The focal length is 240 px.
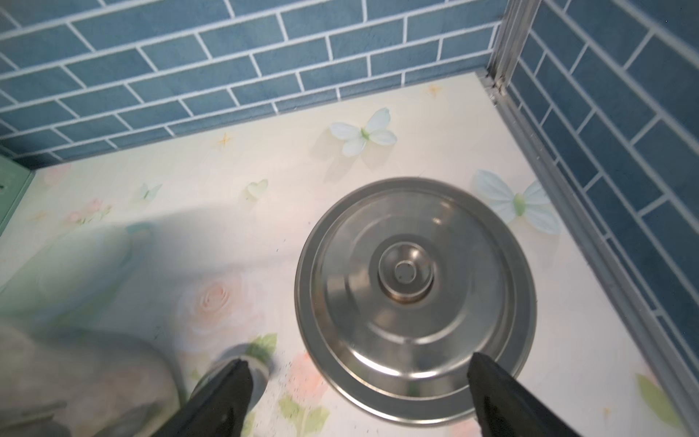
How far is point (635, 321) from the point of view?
0.260m

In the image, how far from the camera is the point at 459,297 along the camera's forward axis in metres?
0.261

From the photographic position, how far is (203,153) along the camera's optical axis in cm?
46.4

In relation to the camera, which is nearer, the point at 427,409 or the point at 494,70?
the point at 427,409

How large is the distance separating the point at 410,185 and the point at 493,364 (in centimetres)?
28.5

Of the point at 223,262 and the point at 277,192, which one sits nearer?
the point at 223,262

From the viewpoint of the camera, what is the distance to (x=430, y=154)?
1.249ft

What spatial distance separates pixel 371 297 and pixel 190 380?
219mm

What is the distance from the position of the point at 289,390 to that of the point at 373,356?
95mm

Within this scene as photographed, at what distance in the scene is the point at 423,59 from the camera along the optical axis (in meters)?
0.403

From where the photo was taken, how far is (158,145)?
19.47 inches

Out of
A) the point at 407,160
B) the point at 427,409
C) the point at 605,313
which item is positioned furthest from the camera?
the point at 407,160

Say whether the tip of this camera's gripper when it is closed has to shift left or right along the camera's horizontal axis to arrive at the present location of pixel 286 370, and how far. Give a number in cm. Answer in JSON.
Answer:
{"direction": "left", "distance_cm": 7.3}

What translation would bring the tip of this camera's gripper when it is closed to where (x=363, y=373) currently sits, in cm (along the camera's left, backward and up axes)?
(-1.0, -15.2, -8.7)

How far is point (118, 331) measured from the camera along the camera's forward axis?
314 mm

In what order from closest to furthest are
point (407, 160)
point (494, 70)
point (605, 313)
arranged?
point (605, 313)
point (407, 160)
point (494, 70)

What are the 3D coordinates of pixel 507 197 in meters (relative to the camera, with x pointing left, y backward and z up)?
(-0.206, -0.328, 0.036)

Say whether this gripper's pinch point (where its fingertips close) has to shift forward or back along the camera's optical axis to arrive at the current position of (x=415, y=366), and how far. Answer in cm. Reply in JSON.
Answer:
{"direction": "forward", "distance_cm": 14.5}

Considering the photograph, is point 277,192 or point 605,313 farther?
point 277,192

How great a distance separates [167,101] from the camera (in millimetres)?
441

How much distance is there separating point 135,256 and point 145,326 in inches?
4.45

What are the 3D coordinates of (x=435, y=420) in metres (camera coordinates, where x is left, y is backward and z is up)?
(-0.075, -0.222, -0.164)

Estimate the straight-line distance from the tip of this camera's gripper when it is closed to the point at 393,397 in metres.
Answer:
0.176

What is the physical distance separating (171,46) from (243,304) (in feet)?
1.241

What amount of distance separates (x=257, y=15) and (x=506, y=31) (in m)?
0.370

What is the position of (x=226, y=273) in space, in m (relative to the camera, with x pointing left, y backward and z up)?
(0.170, -0.331, -0.059)

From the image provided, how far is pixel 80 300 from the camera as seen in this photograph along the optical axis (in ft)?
1.137
